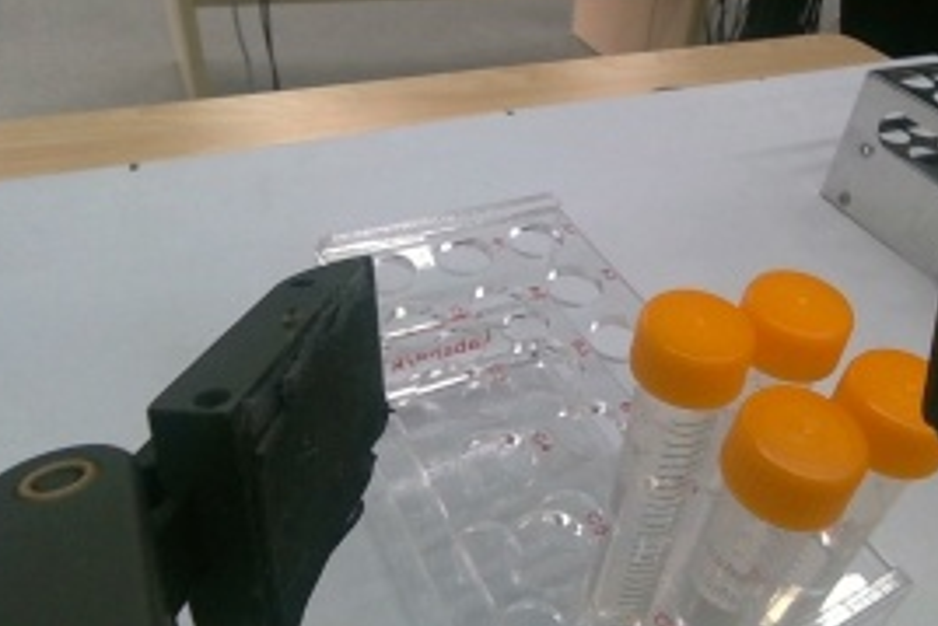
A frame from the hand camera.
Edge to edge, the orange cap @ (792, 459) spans 0.02 m.
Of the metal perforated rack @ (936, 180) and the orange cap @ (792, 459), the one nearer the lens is the orange cap.
